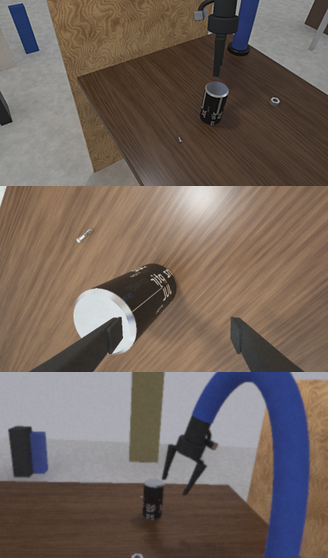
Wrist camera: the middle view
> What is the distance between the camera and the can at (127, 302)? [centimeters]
17.7 cm
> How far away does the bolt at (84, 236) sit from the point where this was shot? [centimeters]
31.1 cm
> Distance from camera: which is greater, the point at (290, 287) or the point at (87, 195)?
the point at (87, 195)
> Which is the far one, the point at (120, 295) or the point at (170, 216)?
the point at (170, 216)
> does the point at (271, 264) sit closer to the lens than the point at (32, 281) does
yes
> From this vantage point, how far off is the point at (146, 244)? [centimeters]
28.3 cm
